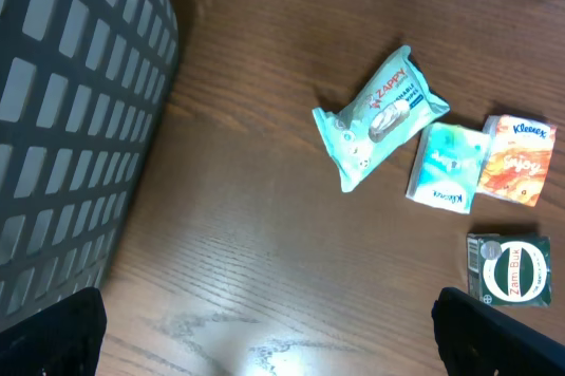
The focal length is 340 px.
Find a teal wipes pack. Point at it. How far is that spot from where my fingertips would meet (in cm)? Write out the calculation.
Where the fingertips would meet: at (262, 307), depth ≈ 9.5 cm
Teal wipes pack: at (395, 107), depth ≈ 29.6 cm
Ahead = object depth − fingertip depth = 29.6 − 9.5 = 20.1 cm
Right of the fingertips ≈ 11.3 cm
Down from the fingertips ≈ -10.2 cm
Straight-line distance = √(ahead² + right² + down²) = √(20.1² + 11.3² + (-10.2)²) = 25.2 cm
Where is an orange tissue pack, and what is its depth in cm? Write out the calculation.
Location: (522, 148)
Edge pixels: (503, 199), (523, 118)
Apparent size = √((523 − 503)² + (199 − 118)²) = 83 px
Physical size ≈ 7.2 cm
Depth = focal length × physical size / apparent size = 340 × 7.2 / 83 = 29.5 cm
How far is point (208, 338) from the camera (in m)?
0.356
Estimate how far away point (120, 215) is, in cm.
34.0
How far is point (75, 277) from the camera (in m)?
0.273
